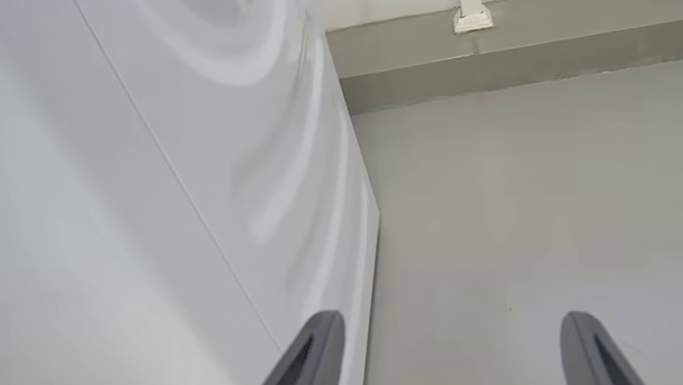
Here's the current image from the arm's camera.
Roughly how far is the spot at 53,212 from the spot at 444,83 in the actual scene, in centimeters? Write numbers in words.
Ninety-three centimetres
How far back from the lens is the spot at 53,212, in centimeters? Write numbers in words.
Twenty-six centimetres
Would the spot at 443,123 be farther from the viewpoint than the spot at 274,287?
Yes
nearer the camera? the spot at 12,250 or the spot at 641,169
The spot at 12,250
